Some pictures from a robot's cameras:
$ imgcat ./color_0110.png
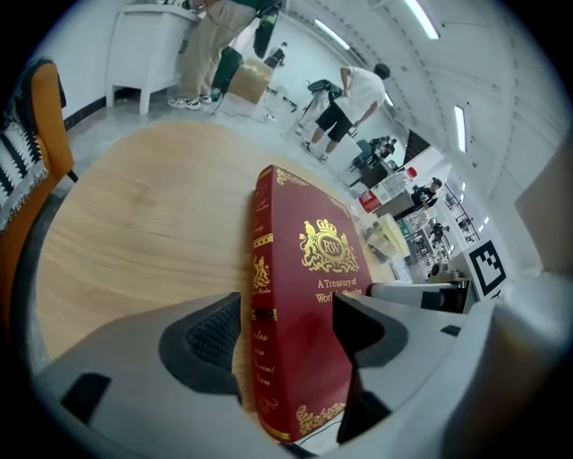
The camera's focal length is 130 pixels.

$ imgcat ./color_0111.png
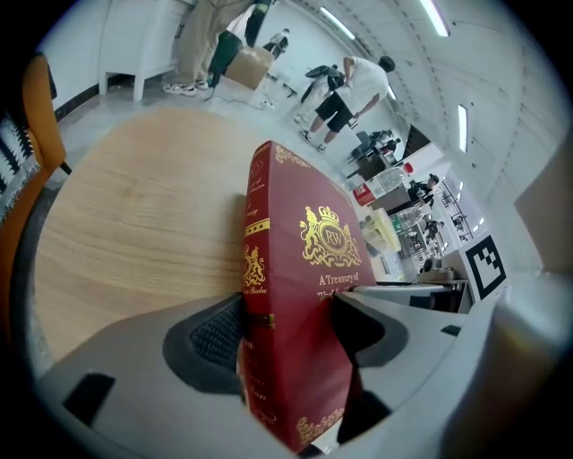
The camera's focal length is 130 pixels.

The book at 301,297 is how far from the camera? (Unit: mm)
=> About 77 millimeters
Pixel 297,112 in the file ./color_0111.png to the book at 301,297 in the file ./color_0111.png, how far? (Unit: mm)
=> About 3086 millimeters
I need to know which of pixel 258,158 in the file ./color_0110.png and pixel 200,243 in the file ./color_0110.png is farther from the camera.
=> Pixel 258,158 in the file ./color_0110.png
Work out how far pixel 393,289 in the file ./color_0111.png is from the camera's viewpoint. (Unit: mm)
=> About 93 millimeters
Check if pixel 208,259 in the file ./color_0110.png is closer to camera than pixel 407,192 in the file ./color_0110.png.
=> Yep
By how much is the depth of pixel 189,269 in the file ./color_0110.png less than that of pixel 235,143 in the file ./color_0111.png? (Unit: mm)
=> 105 millimeters
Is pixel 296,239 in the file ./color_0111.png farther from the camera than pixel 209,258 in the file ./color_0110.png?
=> Nope
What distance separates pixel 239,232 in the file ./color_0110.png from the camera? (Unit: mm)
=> About 146 millimeters
